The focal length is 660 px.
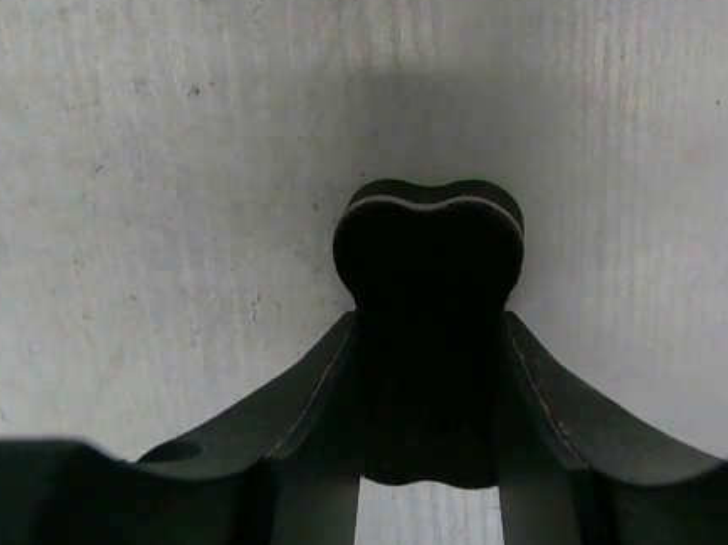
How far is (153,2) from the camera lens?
14.4cm

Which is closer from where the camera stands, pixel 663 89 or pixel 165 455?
pixel 165 455

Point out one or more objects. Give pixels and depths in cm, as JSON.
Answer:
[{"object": "small black eraser block", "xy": [429, 328], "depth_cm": 13.8}]

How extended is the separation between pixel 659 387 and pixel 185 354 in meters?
0.121

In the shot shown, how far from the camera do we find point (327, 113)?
0.146 metres

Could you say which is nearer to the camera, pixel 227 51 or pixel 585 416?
pixel 585 416

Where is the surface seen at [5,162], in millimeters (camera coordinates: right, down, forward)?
(-85, -26, 164)

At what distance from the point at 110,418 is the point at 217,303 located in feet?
0.162

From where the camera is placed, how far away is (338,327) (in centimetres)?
13.3

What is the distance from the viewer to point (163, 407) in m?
0.184

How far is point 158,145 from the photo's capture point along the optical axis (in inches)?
6.12

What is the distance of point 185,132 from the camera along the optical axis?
0.153 metres

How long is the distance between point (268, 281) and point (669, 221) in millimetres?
96

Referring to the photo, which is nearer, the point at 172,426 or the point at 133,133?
the point at 133,133

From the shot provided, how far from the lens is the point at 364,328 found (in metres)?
0.137

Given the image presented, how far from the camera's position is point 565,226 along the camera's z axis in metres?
0.146

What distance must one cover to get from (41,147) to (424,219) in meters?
0.095

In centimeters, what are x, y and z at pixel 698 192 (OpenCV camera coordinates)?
(7.4, -1.8, 13.8)
